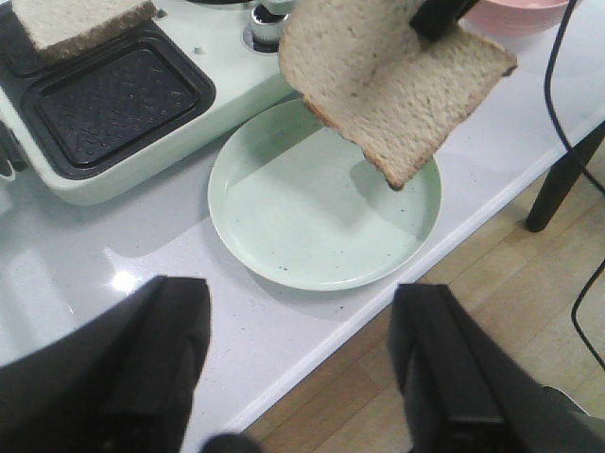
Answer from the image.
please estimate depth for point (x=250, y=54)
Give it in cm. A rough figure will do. 39 centimetres
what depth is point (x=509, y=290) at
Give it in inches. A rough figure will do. 44 inches
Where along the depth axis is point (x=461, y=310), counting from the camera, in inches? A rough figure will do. 4 inches
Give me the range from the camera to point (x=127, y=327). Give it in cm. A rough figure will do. 9 centimetres
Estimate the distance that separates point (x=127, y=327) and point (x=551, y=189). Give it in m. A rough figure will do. 1.11 metres
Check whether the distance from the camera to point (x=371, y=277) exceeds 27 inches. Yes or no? no
